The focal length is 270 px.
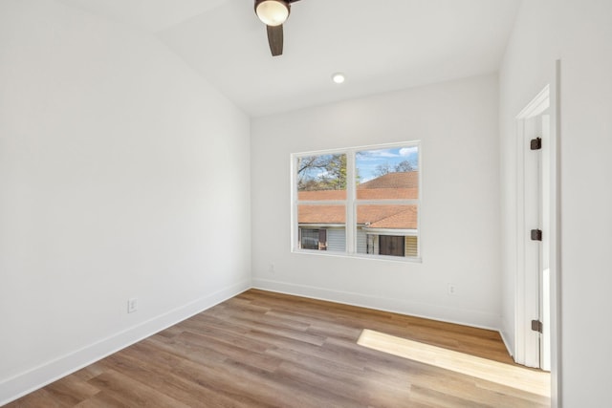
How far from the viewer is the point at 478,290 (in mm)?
2830

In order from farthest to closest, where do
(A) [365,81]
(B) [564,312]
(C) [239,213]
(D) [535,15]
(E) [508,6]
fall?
(C) [239,213]
(A) [365,81]
(E) [508,6]
(D) [535,15]
(B) [564,312]

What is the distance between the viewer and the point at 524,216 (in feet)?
6.89

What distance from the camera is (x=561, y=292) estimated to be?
1.37m

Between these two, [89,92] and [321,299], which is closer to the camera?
[89,92]

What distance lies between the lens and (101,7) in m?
2.30

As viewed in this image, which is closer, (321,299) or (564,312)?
(564,312)

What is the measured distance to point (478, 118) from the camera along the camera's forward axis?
2805mm

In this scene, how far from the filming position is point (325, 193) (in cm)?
379

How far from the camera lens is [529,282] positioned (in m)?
2.10

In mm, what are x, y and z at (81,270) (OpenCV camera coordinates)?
(-1835, 548, 2246)

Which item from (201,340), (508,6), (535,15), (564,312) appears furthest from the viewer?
(201,340)

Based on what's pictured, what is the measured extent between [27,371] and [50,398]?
0.28 m

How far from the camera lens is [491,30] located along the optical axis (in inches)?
91.0

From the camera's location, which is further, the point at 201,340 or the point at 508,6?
the point at 201,340

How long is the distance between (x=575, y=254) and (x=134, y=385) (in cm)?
278

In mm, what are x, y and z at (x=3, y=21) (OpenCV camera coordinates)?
(-2020, -1219, 1832)

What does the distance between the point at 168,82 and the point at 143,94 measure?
350mm

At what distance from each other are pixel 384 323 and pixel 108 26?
12.7 ft

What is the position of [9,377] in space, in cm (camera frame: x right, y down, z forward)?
(-199, 117, 184)

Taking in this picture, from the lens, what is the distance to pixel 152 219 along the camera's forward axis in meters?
2.80

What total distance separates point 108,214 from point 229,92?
211 cm

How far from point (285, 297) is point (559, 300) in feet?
9.67
